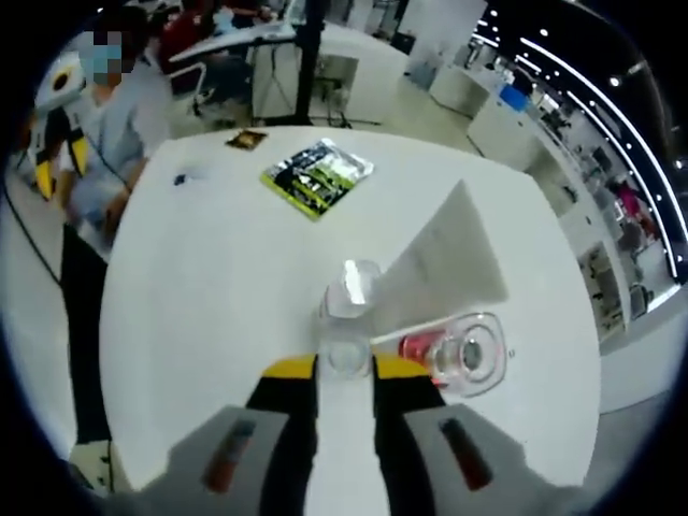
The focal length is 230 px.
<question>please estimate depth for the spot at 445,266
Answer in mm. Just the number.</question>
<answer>103</answer>
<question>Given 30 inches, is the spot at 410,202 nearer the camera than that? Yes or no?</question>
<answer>yes</answer>
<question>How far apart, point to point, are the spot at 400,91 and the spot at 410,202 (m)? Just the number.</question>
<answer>3.191</answer>
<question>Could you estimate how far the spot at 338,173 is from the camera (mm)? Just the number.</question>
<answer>339</answer>
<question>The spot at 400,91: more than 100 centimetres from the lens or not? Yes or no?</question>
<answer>yes</answer>
